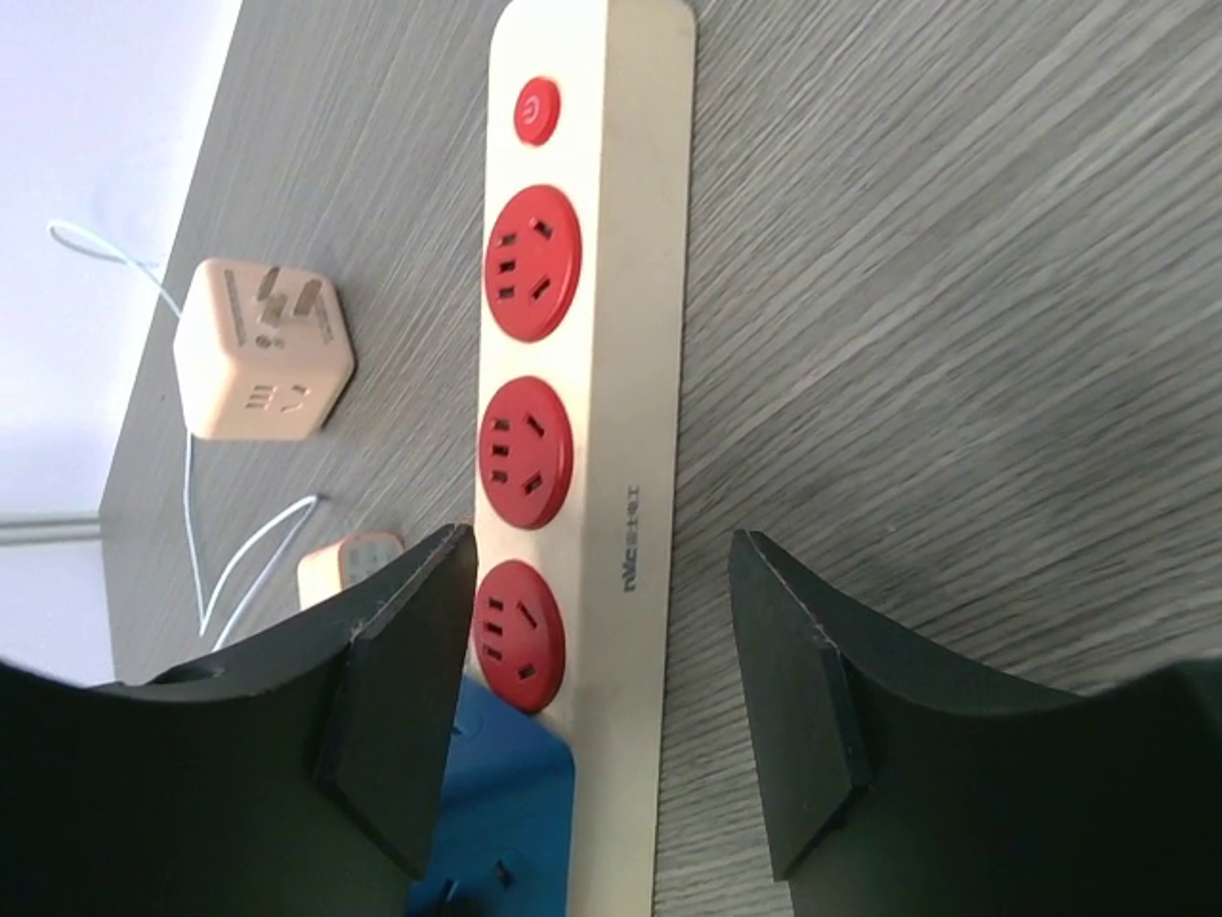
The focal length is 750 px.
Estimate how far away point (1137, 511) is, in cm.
11.2
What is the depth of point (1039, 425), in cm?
12.2
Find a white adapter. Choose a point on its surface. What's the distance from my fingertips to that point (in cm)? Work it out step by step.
Where the fingertips would meet: pixel (599, 548), depth ≈ 14.9 cm
White adapter: pixel (264, 362), depth ≈ 29.4 cm
Forward = object depth - fingertip depth = 29.4 - 14.9 = 14.5 cm
Right of the fingertips ≈ -13.5 cm
Down from the fingertips ≈ -5.6 cm
Distance = √(forward² + right² + down²) = √(14.5² + (-13.5)² + (-5.6)²) = 20.6 cm
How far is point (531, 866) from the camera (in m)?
0.15
